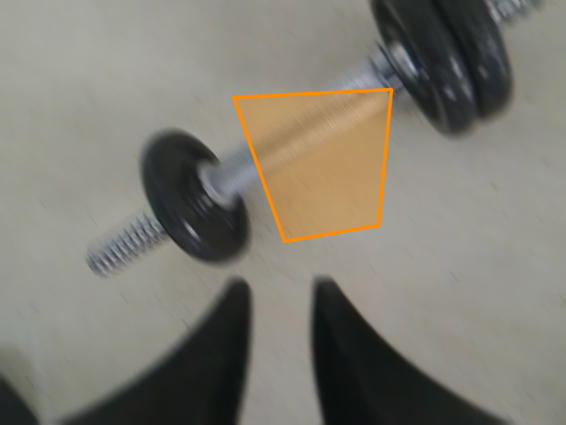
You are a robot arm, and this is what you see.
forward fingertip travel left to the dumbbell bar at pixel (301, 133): 11.8 cm
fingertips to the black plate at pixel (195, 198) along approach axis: 13.0 cm
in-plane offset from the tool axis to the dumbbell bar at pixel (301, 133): 1.2 cm right, 2.3 cm up
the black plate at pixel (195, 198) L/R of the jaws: left
